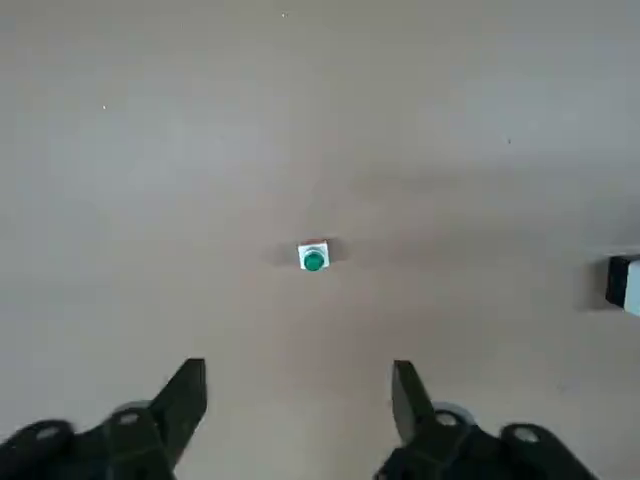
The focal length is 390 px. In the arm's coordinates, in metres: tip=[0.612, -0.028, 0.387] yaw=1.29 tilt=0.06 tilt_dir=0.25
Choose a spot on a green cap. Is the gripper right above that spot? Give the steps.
Green cap: pixel (312, 259)
Going straight down, the gripper lands at: (311, 232)
Gap right in the picture ≈ 0.002 m
Gap up in the picture ≈ -0.023 m
Picture right, in the arm's axes = (cos(yaw), sin(yaw)) = (cos(1.29), sin(1.29)) = (0.277, 0.961)
Picture up, in the arm's axes = (-sin(yaw), cos(yaw)) = (-0.961, 0.277)
Move = gap right × picture right + gap up × picture up = 0.002 × (0.277, 0.961) + (-0.023) × (-0.961, 0.277) = (0.023, -0.004) m
Goal = tip + move = (0.612, -0.028) + (0.023, -0.004) = (0.635, -0.032) m
Distance to move = √(0.023² + (-0.004)²) = 0.023 m
Lined up (within 0.02 m)? 0.023 ≥ 0.02, so no
